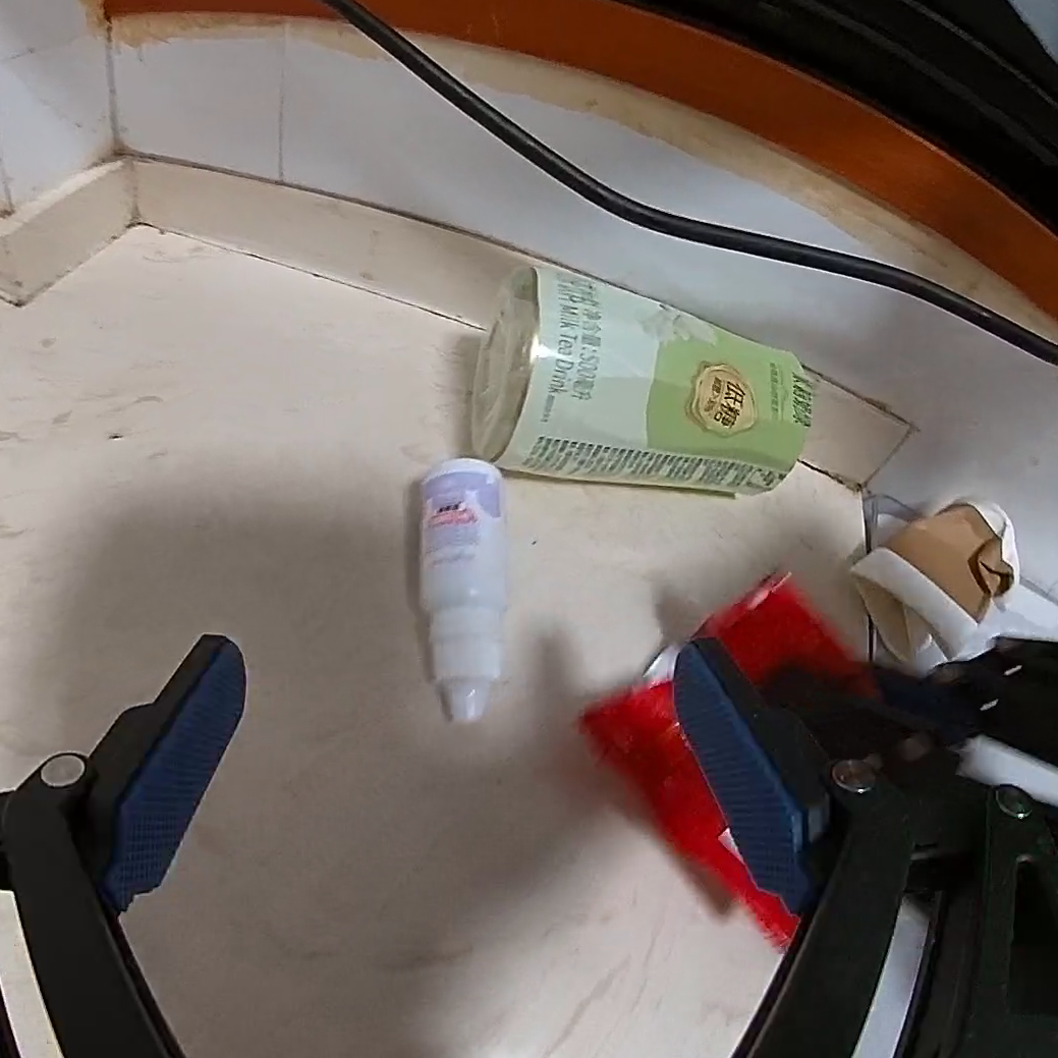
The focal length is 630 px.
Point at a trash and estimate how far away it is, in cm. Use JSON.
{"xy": [604, 384], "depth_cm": 16.9}
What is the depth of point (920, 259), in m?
0.16
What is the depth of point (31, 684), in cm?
14.1
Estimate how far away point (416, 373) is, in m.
0.24
